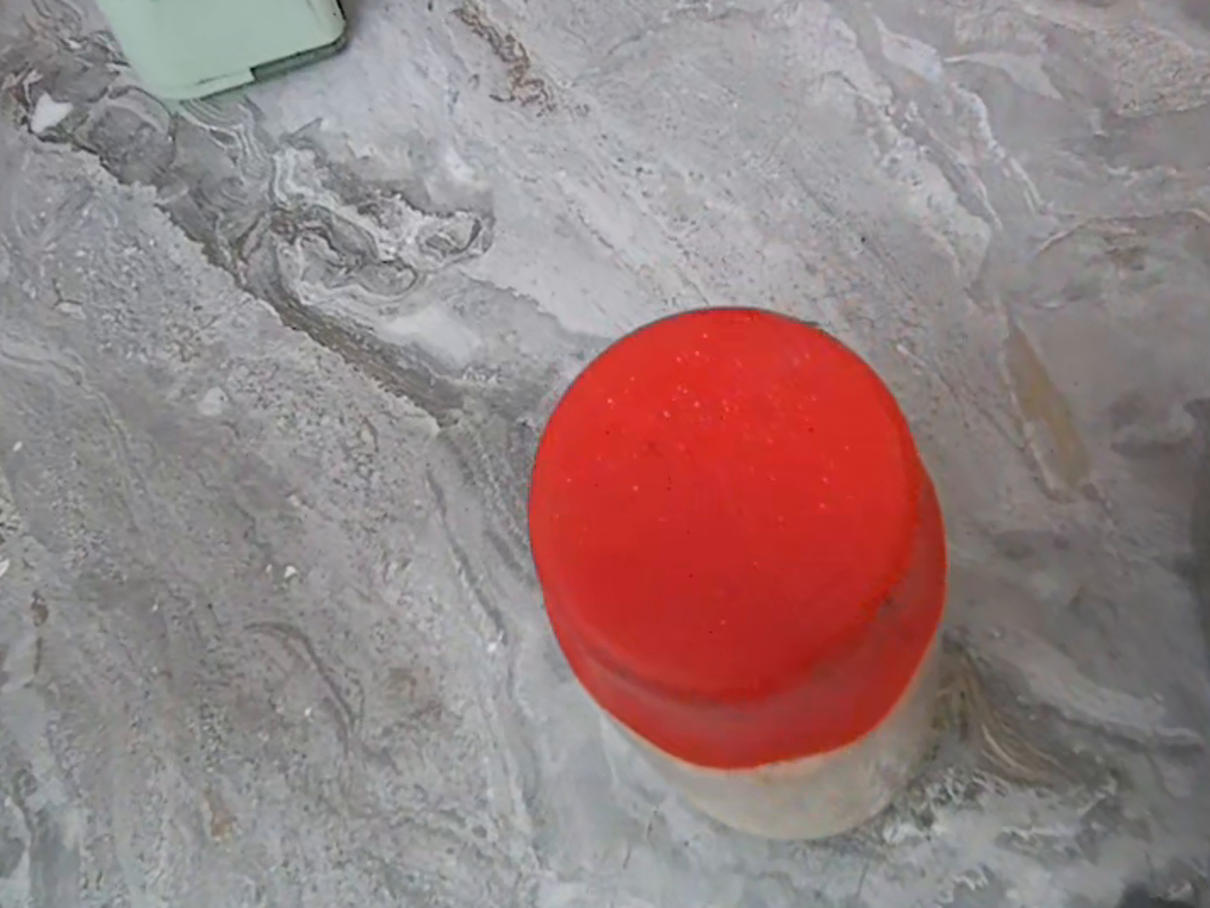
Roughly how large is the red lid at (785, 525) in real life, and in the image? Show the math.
True span ≈ 6.4 cm
Edge pixels: (540, 580), (931, 493)
Apparent span = √((931 − 540)² + (580 − 493)²) = 401 px
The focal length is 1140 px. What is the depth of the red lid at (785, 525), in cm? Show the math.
Distance = focal length × true span ÷ apparent span = 1140 × 6.4 ÷ 401 = 18.2 cm
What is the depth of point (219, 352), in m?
0.402
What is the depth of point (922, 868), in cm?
26.9
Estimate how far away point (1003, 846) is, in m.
0.266
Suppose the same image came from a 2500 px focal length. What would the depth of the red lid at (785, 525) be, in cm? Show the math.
Distance = focal length × true span ÷ apparent span = 2500 × 6.4 ÷ 401 = 39.9 cm
